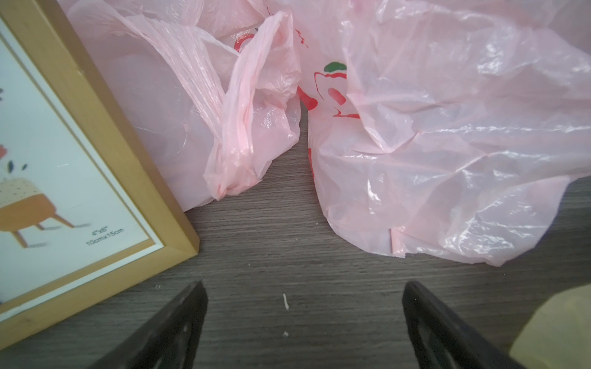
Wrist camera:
- Is the bag seen at (208, 100) on the left or right of the gripper as seen in the photo?
- left
- How far is the bag seen at (208, 100) from where the picture was taken? (in centimetres) A rough figure will do.
- 13 cm
